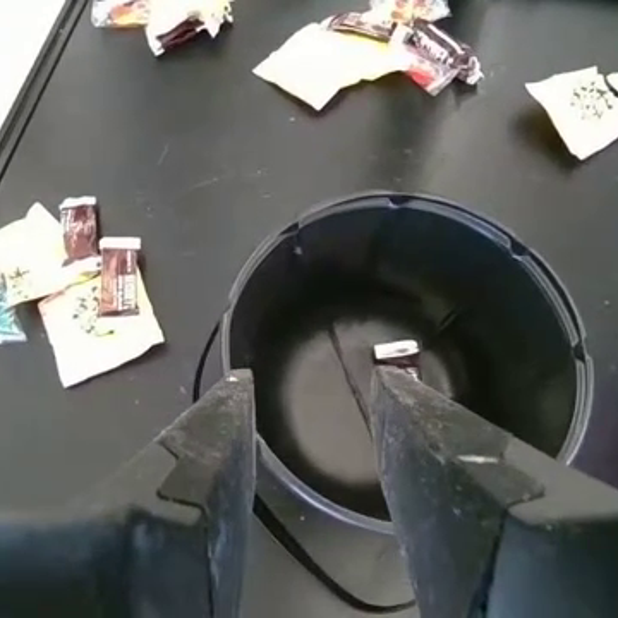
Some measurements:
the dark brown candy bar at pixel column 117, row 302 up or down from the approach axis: down
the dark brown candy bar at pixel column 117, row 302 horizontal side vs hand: left
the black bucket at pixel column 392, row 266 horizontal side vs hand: right
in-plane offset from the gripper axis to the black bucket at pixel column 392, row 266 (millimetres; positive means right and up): [79, -49]
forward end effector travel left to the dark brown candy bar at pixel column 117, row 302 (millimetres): 284
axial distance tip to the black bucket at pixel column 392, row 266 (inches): 10.1
